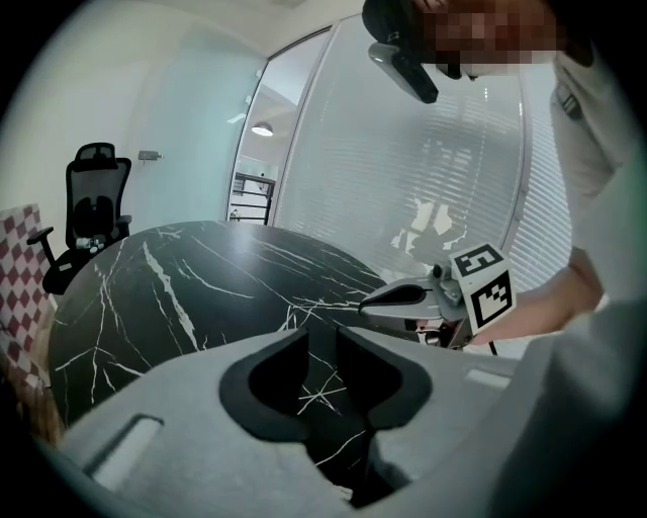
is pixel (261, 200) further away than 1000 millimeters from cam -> Yes
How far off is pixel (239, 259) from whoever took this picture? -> 35.7 centimeters
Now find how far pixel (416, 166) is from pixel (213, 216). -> 185.5 centimeters
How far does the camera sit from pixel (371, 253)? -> 63.1 centimeters
